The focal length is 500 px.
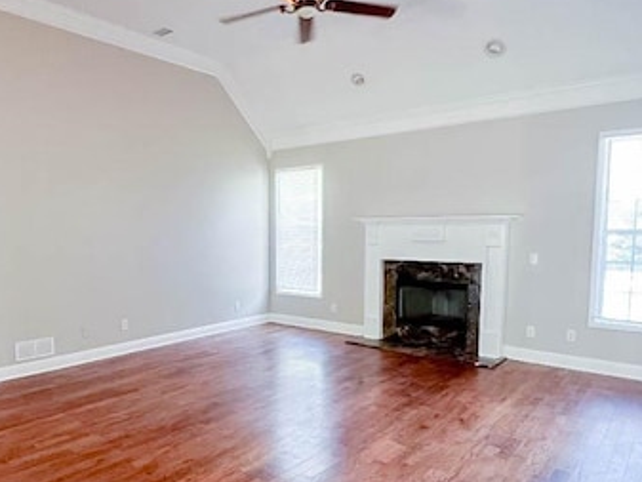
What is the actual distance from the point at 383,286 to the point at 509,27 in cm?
327

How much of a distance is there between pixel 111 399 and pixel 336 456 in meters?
2.22

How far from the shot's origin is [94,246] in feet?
18.0

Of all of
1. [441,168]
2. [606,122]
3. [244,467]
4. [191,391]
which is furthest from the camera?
[441,168]

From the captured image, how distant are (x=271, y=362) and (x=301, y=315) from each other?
2218 millimetres

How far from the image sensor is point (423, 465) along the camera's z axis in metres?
3.21

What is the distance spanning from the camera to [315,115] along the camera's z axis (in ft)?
24.3

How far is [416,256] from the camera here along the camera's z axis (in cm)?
659

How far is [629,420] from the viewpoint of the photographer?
4172 millimetres

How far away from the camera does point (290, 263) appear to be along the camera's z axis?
7.96 m

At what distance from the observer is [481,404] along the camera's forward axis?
4434 mm

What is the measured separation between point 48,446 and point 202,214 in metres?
4.07

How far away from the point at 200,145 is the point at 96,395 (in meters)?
3.74

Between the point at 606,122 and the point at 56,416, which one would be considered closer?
the point at 56,416

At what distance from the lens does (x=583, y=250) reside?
18.5ft

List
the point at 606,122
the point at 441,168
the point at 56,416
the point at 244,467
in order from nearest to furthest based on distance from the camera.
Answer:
the point at 244,467 < the point at 56,416 < the point at 606,122 < the point at 441,168

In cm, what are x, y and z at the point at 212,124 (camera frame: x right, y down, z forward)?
(-158, -161, 702)

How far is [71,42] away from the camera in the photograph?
5264 millimetres

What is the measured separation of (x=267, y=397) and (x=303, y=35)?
325 centimetres

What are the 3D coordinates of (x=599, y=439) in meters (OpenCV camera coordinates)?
(1.98, 1.45, 3.77)

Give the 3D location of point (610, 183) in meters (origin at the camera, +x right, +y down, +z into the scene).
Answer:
(2.91, -0.55, 5.57)

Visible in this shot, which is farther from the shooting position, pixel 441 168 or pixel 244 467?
pixel 441 168

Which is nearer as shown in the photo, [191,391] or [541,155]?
[191,391]
